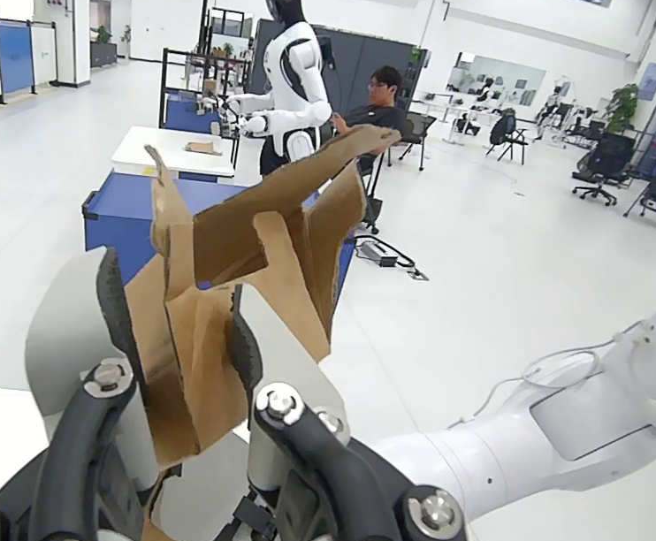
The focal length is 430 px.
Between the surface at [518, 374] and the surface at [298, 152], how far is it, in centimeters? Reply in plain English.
The 3D distance between the surface at [298, 152] and the surface at [518, 374] comes to 156.7cm.
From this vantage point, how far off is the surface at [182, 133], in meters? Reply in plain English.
The estimated depth of the surface at [182, 133] from the camera is 2.585m.
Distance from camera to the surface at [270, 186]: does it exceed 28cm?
No.
